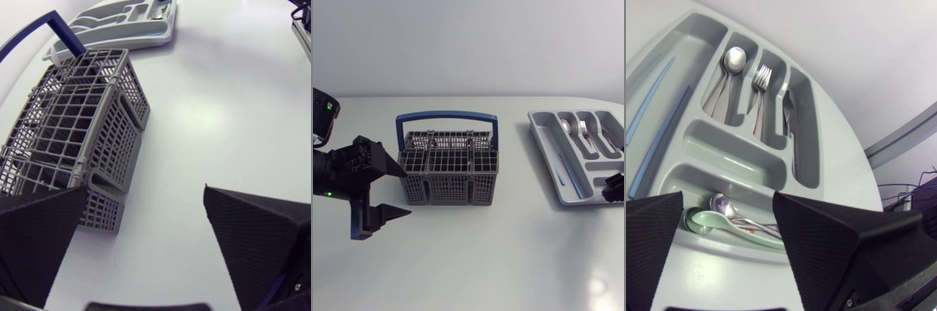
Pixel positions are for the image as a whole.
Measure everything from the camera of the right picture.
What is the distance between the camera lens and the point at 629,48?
7.89 inches

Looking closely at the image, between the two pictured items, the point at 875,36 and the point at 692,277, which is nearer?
the point at 692,277

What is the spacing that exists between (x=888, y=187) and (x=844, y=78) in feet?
2.28

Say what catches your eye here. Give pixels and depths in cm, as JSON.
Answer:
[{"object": "spoon", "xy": [734, 59], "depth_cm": 31.1}]

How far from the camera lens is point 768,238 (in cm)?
22.5

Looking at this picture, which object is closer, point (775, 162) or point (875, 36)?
point (775, 162)

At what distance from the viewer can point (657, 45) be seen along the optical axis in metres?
0.18

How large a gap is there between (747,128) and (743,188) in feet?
0.23

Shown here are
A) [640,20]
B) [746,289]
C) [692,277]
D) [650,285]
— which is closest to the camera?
[650,285]

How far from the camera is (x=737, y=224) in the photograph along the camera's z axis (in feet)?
0.66

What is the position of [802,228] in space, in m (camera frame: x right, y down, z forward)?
(0.010, 0.032, 0.084)

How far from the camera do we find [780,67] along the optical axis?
36.3 centimetres

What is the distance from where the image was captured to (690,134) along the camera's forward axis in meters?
0.19

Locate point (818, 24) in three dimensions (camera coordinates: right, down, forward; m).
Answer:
(0.136, -0.375, 0.482)

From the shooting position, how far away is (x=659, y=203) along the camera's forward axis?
73 mm

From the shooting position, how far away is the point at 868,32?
482 mm

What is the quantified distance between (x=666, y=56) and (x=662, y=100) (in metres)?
0.10

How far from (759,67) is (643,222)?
36.5cm
